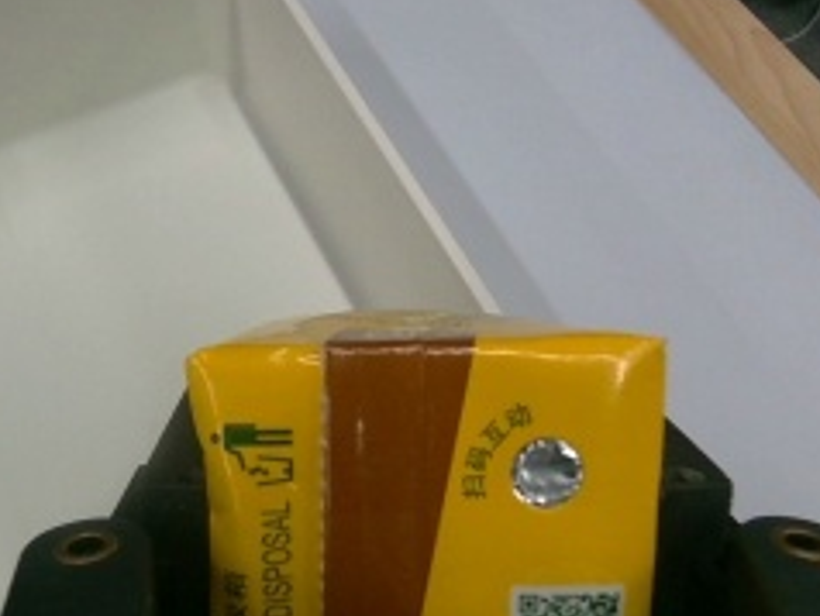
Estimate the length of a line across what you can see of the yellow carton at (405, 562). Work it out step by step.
Actual size ≈ 4.3 cm
Endpoints: (215, 562), (652, 562)
Size in pixels = 652 − 215 = 437 px
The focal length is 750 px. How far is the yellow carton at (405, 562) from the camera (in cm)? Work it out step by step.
Distance from the camera = focal length × actual size ÷ size in pixels = 750 × 4.3 ÷ 437 = 7.4 cm
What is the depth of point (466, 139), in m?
0.353
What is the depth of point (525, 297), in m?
0.319
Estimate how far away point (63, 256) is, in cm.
32.6
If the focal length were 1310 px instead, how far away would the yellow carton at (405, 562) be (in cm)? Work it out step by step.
Distance from the camera = focal length × actual size ÷ size in pixels = 1310 × 4.3 ÷ 437 = 12.9 cm
